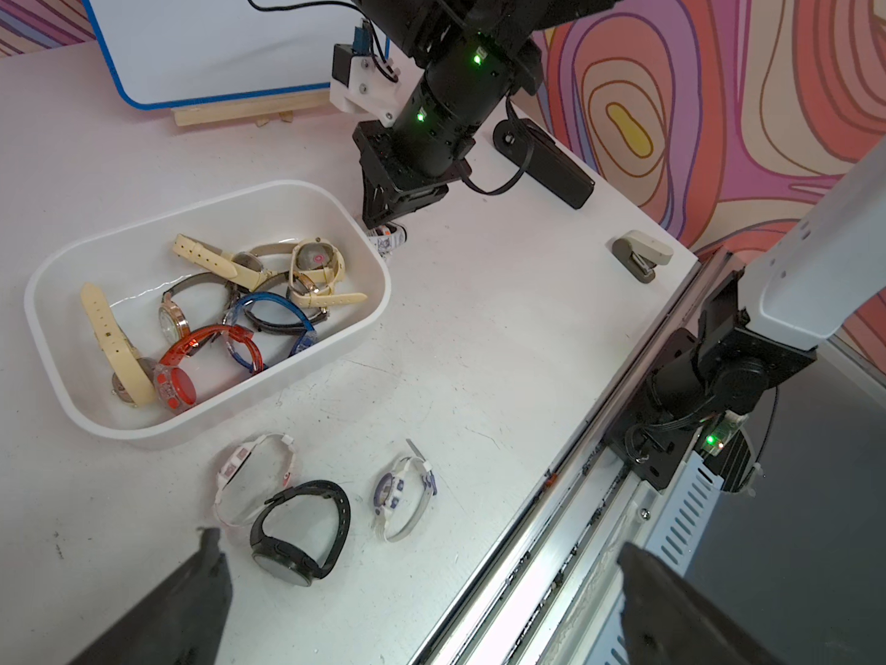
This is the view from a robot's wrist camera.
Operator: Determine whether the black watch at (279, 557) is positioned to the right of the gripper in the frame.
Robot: no
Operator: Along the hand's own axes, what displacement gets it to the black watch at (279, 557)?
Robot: left: 88 mm, then down: 147 mm, then forward: 114 mm
